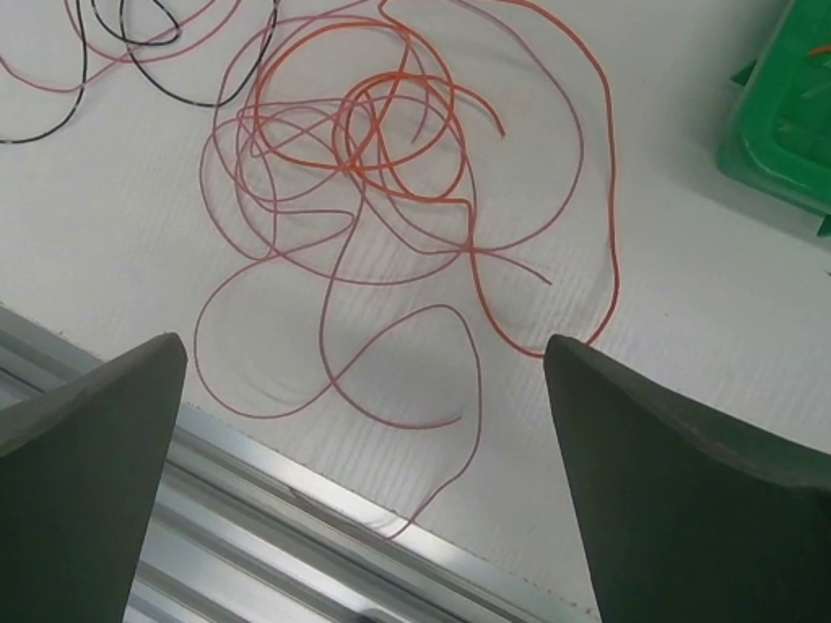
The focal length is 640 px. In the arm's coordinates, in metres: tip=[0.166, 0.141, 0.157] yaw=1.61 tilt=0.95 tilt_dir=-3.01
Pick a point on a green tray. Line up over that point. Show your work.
Green tray: at (805, 142)
Where the gripper would land: (408, 331)
Gap right in the image ≈ 0.171 m
Gap up in the image ≈ 0.081 m
Image right, in the arm's axes = (cos(yaw), sin(yaw)) = (cos(1.61), sin(1.61)) = (-0.039, 0.999)
Image up, in the arm's axes = (-sin(yaw), cos(yaw)) = (-0.999, -0.039)
Move = gap right × image right + gap up × image up = 0.171 × (-0.039, 0.999) + 0.081 × (-0.999, -0.039) = (-0.088, 0.168) m
New position = tip + move = (0.166, 0.141) + (-0.088, 0.168) = (0.078, 0.309) m
Length of the move = √((-0.088)² + 0.168²) = 0.190 m
Already lined up (within 0.02 m)? 0.190 ≥ 0.02, so no
